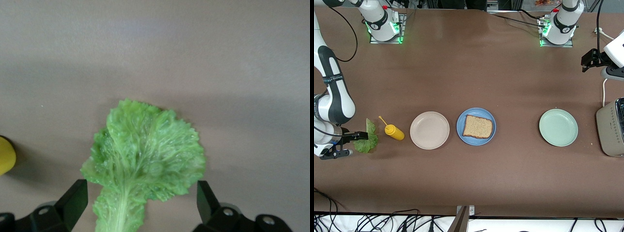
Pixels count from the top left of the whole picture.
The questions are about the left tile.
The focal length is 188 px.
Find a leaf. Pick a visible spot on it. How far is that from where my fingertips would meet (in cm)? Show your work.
Where the fingertips would meet: at (143, 184), depth ≈ 16.4 cm
Leaf: at (146, 154), depth ≈ 18.6 cm
Forward = object depth − fingertip depth = 18.6 − 16.4 = 2.2 cm
Right of the fingertips ≈ 0.1 cm
Down from the fingertips ≈ -2.2 cm
Straight-line distance = √(forward² + right² + down²) = √(2.2² + 0.1² + (-2.2)²) = 3.1 cm
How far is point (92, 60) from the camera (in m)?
0.185
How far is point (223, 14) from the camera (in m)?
0.167
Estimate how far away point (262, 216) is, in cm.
9.9
